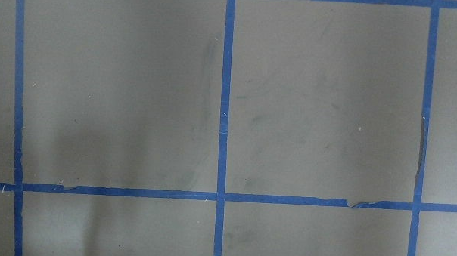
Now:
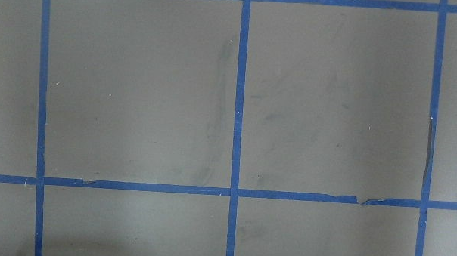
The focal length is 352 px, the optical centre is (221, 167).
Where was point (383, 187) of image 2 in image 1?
[375, 190]
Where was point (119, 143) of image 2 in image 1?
[100, 147]
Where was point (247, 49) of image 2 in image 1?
[232, 47]
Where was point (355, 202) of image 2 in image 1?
[346, 205]
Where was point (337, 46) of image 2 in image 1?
[326, 44]
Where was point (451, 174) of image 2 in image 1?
[444, 176]
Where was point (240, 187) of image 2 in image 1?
[227, 191]
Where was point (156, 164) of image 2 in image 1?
[140, 168]
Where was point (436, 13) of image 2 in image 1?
[429, 9]
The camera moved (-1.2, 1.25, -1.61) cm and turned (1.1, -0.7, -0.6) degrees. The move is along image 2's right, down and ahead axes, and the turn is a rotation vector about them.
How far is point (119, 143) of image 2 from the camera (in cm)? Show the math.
In image 1: (100, 147)
Lens distortion: small
With the camera's turn undone = (100, 147) rotated by (-1.1, 0.7, 0.6) degrees = (105, 153)
Parallax in x = 105 - 119 = -14 px
Pixels from centre = 105 - 221 = -116 px
Depth = (focal length * move right - pixels from centre * move ahead) / parallax = (352 * (-1.2) - (-116) * (-1.61)) / (-14) = (-422.4 - 186.76) / (-14) = -609.16 / (-14) = 43.5 cm
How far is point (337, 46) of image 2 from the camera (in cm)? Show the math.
In image 1: (326, 44)
Lens distortion: small
With the camera's turn undone = (326, 44) rotated by (-1.1, 0.7, 0.6) degrees = (331, 52)
Parallax in x = 331 - 337 = -6 px, too small to triangulate
Depth ≈ 42.1 cm
